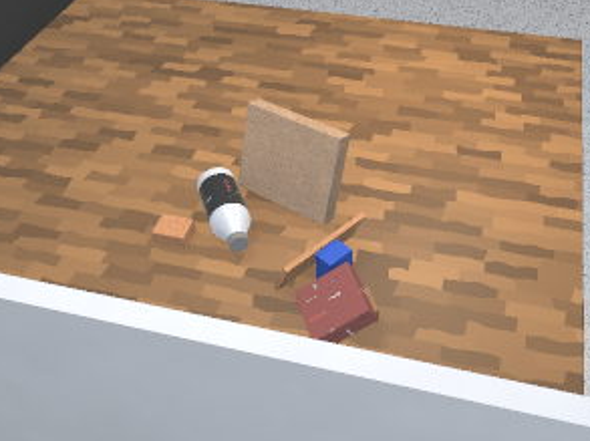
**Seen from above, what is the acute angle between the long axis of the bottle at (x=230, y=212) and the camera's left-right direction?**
About 72°.

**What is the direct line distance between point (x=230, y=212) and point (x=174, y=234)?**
About 95 millimeters.

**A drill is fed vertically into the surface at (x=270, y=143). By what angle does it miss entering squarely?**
About 70°.

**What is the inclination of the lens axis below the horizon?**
About 46°.

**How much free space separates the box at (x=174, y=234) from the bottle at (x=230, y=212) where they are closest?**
About 21 millimeters.

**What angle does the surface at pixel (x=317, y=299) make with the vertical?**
About 65°.

